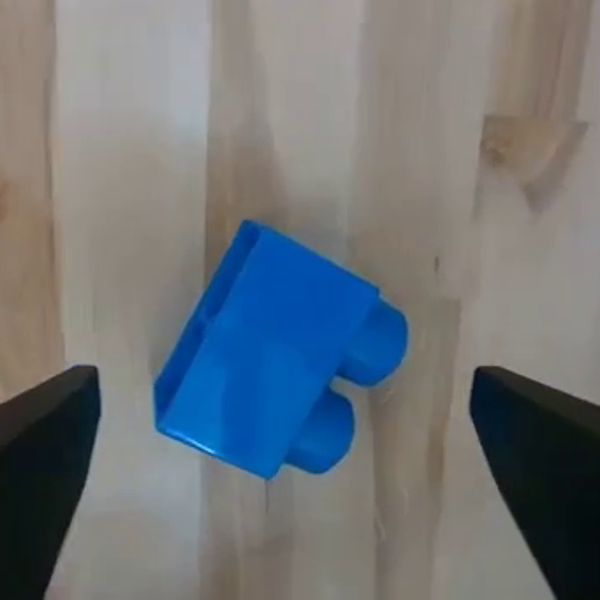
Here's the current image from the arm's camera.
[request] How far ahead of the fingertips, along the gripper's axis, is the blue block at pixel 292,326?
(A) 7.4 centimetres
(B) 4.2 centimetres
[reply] (B) 4.2 centimetres
